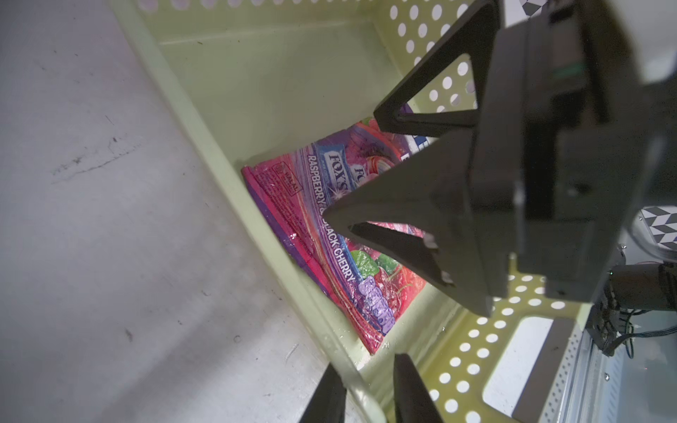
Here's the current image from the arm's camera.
### how much the gripper must go left-right, up-down and front-back for touching the basket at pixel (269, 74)? Use a full sentence.
It needs 6.1 cm to the left, 10.1 cm up and 13.3 cm forward.

